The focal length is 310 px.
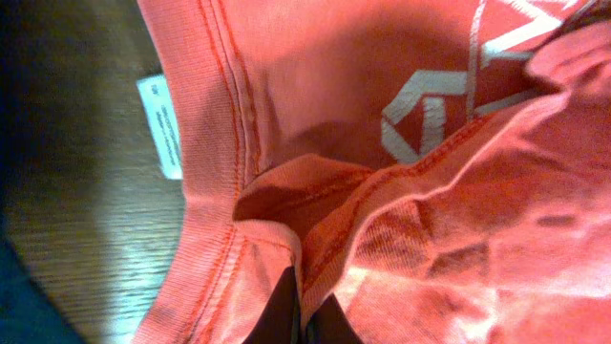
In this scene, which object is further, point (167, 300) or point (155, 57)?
point (167, 300)

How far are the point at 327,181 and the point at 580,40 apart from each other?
97mm

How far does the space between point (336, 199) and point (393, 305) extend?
5.1cm

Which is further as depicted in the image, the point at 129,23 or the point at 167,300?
the point at 167,300

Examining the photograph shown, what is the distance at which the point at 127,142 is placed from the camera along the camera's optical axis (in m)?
0.104

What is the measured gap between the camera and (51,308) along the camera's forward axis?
0.117m

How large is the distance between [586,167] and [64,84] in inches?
7.07

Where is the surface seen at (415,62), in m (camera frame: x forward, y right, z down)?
(0.104, 0.037, -0.037)

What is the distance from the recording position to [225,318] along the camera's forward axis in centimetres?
11.8

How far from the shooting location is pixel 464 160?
10.6 centimetres

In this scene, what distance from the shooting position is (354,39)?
3.96 inches

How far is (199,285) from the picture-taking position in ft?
0.380

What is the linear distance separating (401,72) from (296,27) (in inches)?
1.50

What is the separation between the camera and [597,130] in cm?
10.8

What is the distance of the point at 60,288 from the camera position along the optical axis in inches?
4.61

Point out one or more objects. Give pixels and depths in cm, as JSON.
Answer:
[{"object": "white label", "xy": [159, 124], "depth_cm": 10.3}]

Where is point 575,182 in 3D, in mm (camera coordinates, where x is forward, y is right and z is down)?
(109, 96, 4)
